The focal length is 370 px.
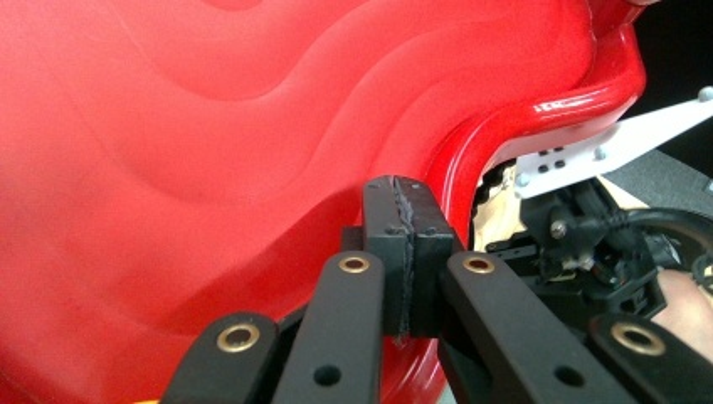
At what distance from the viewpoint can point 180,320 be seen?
0.119m

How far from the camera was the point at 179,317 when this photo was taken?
0.390 feet

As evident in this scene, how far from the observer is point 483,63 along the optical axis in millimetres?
166

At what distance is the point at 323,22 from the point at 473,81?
0.070 meters

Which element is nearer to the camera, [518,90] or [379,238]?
[379,238]

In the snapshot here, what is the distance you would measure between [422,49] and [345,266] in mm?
116

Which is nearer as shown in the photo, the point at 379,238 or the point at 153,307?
the point at 379,238

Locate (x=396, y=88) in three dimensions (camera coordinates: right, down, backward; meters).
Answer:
(0.016, -0.047, -0.149)

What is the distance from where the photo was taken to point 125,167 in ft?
0.370

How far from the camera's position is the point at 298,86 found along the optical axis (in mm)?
135

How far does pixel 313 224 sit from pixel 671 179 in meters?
1.690

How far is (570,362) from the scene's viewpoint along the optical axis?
0.051 m

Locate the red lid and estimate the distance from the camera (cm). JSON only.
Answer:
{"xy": [209, 127], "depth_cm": 12.3}

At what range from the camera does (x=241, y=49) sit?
0.412ft

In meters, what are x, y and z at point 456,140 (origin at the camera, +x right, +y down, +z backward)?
(0.038, -0.024, -0.140)

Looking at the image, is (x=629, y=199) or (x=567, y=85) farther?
(x=629, y=199)

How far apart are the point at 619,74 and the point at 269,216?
0.167 m

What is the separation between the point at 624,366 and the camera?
0.170ft
